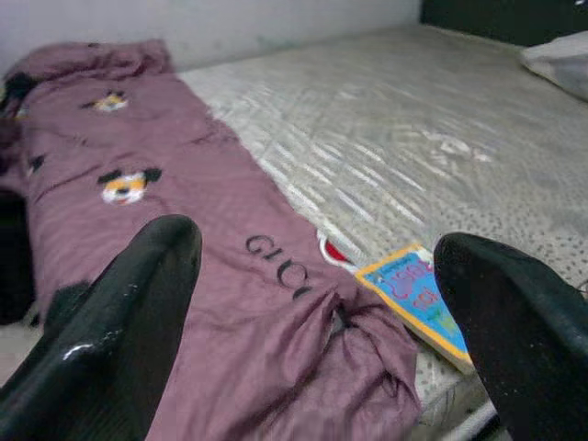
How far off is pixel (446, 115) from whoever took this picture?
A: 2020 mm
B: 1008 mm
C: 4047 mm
B
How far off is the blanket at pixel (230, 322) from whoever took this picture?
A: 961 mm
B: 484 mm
B
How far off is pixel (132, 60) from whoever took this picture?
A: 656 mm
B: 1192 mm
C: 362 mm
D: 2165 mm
B
